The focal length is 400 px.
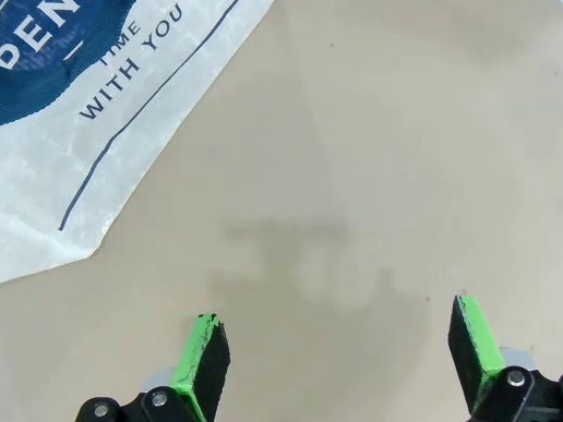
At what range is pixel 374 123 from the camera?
0.264 meters

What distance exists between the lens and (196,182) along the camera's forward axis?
255 millimetres

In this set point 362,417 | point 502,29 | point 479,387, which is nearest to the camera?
point 479,387

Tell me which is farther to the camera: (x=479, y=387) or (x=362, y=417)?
(x=362, y=417)

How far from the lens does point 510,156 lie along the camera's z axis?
0.266 metres

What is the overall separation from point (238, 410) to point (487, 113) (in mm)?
281

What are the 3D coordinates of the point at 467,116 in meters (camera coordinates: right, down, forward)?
(0.139, -0.072, 0.268)

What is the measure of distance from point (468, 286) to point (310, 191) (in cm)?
13.0

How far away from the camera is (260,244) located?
25.1 cm

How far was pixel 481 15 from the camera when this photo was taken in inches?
11.09

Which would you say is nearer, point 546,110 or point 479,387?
point 479,387

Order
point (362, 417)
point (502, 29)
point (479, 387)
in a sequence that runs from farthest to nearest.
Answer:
1. point (502, 29)
2. point (362, 417)
3. point (479, 387)

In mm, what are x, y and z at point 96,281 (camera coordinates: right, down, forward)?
(-125, 47, 244)

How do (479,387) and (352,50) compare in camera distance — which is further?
(352,50)

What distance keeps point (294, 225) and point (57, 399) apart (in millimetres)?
215

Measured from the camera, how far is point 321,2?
27.6cm

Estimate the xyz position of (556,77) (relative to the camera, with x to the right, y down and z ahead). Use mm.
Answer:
(244, -121, 278)

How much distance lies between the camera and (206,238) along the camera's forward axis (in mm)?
251

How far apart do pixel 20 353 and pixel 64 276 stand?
7.5cm

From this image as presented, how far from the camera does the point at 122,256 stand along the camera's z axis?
0.247m

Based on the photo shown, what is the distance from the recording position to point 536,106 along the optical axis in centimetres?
27.3

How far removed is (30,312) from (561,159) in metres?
0.430

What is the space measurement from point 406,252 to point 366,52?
0.147 m
